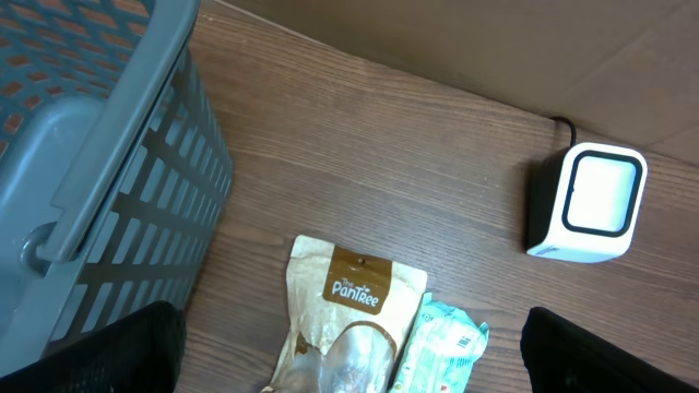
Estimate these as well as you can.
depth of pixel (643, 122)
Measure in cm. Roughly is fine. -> 42 centimetres.
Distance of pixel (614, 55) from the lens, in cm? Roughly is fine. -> 34 centimetres.
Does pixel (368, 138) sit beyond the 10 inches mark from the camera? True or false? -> True.
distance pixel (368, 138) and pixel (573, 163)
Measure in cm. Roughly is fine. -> 22 centimetres.
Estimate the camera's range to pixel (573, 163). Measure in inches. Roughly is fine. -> 14 inches.
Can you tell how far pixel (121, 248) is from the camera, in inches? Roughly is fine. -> 8 inches.
